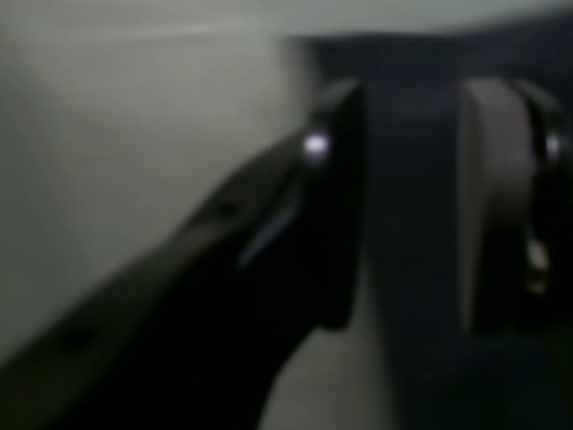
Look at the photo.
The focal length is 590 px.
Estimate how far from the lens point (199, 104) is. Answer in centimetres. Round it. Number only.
23
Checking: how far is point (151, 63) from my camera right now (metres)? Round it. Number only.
0.23
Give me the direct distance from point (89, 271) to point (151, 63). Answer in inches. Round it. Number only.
3
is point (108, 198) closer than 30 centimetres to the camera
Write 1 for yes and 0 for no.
1
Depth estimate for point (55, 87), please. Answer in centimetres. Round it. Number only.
23
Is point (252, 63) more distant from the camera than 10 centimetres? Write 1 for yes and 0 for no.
1
